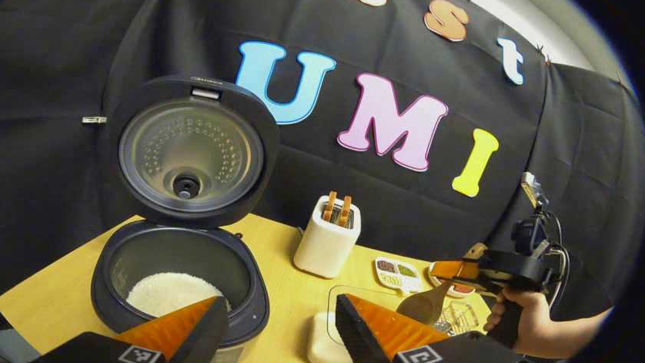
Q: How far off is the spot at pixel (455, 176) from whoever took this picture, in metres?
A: 0.880 metres
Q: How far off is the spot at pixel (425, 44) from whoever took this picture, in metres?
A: 0.737 metres
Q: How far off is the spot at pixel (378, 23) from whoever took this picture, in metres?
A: 0.710 metres
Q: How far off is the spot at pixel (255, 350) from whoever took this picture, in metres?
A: 0.309 metres
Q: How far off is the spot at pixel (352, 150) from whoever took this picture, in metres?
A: 0.835 metres
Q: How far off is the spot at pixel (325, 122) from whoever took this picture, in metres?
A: 0.803 metres
